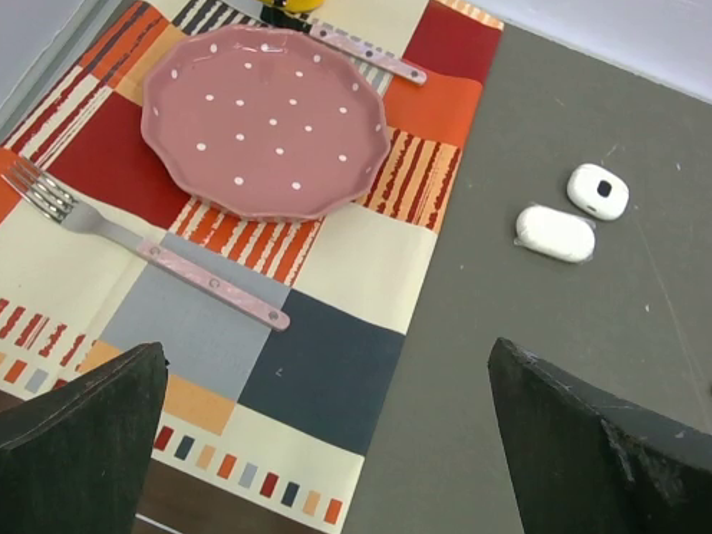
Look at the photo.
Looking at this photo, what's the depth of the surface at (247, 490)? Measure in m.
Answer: Maybe 0.330 metres.
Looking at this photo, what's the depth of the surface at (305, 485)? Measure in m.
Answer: Maybe 0.340 metres.
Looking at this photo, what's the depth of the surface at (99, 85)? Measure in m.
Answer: Maybe 0.428 metres.
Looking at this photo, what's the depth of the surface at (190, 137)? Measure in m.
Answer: Maybe 0.427 metres.
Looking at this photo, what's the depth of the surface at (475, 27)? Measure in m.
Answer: Maybe 0.587 metres.
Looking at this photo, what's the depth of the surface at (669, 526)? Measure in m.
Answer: Maybe 0.073 metres.
